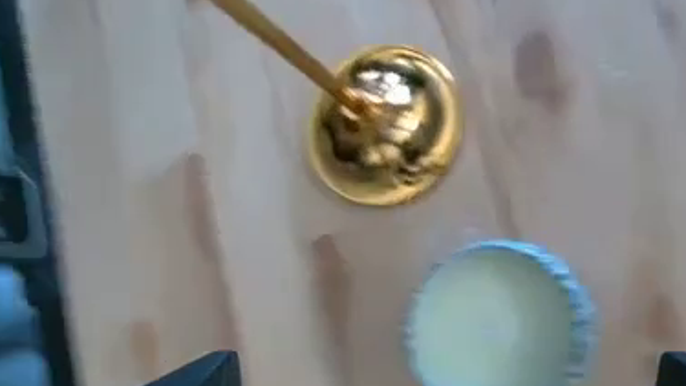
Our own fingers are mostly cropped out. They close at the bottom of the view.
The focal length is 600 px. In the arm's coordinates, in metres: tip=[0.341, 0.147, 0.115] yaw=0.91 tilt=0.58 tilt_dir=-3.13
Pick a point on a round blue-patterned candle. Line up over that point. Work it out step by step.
Round blue-patterned candle: pixel (500, 324)
Going straight down, the gripper lands at: (544, 350)
Gap right in the image: about -0.015 m
Gap up in the image: about 0.009 m
Image right, in the arm's axes = (cos(yaw), sin(yaw)) = (cos(0.91), sin(0.91)) = (0.614, 0.790)
Image up, in the arm's axes = (-sin(yaw), cos(yaw)) = (-0.790, 0.614)
Move = gap right * image right + gap up * image up = -0.015 * (0.614, 0.790) + 0.009 * (-0.790, 0.614) = (-0.016, -0.006) m
Goal = tip + move = (0.341, 0.147) + (-0.016, -0.006) = (0.325, 0.141) m
Length of the move = sqrt((-0.016)^2 + (-0.006)^2) = 0.017 m
Lined up already (within 0.02 m)? 0.017 < 0.02, so yes
